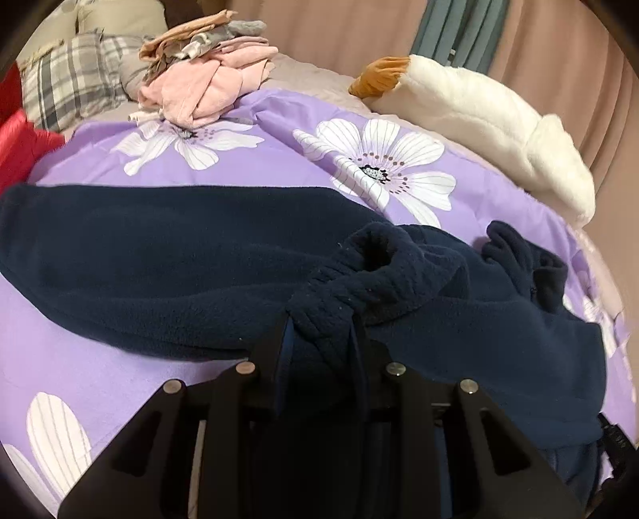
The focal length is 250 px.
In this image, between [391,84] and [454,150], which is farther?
[391,84]

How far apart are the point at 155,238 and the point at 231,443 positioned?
136 millimetres

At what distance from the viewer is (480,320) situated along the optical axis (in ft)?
0.448

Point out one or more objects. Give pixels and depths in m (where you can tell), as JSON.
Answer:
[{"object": "purple floral bedspread", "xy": [280, 132], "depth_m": 0.323}, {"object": "white plush toy", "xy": [479, 112], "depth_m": 0.301}, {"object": "plaid pillow", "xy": [68, 80]}]

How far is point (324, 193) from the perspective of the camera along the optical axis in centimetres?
18.1

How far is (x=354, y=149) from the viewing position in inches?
12.65

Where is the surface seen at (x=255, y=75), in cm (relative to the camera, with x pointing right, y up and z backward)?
(-12.1, 34.9, -35.5)

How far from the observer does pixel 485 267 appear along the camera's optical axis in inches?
7.07

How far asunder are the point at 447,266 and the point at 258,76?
46.4 centimetres

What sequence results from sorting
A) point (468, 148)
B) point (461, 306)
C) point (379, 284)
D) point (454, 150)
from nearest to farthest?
point (379, 284) → point (461, 306) → point (454, 150) → point (468, 148)

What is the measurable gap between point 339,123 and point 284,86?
17.4 cm

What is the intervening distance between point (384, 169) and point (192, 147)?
0.259 metres

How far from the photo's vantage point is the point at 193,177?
0.209 m

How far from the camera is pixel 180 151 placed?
0.228m

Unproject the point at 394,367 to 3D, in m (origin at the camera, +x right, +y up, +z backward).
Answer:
(0.025, -0.036, -0.075)

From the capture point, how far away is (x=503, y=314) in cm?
14.6

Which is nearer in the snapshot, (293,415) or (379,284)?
(293,415)

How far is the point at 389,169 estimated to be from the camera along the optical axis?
31.9 centimetres
